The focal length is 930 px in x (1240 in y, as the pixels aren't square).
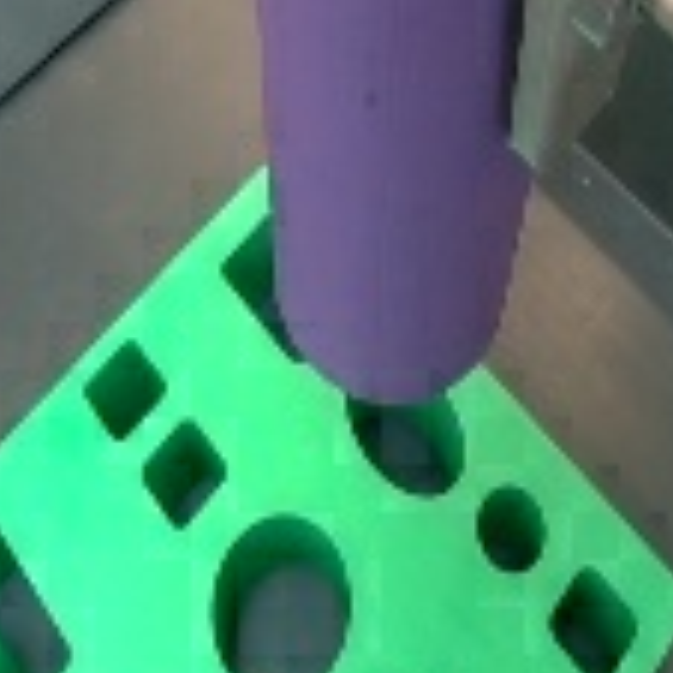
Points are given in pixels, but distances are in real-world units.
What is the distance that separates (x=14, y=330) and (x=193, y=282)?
0.110 m

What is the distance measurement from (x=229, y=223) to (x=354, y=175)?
0.942 feet

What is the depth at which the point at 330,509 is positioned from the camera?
37.3cm

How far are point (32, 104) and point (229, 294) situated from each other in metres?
0.182

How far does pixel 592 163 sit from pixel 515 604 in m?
0.204

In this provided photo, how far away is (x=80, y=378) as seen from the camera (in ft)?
1.302

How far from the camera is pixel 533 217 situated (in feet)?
1.563

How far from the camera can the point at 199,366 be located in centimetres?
39.7

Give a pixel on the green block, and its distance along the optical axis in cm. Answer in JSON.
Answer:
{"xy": [44, 586], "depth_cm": 36.6}

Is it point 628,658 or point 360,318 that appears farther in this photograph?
point 628,658

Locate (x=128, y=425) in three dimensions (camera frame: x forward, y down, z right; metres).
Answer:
(0.425, 0.029, -0.093)

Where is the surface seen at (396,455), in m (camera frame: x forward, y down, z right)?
(0.427, 0.039, 0.027)

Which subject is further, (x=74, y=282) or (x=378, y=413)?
(x=74, y=282)

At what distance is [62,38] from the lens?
1.725ft

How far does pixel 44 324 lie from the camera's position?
1.521 ft

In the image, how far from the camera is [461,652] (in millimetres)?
352

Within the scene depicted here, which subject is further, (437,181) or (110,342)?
(110,342)

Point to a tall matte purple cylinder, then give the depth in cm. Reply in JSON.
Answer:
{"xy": [396, 44], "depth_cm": 11.8}

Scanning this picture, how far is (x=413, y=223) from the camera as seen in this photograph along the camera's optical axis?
0.466 feet
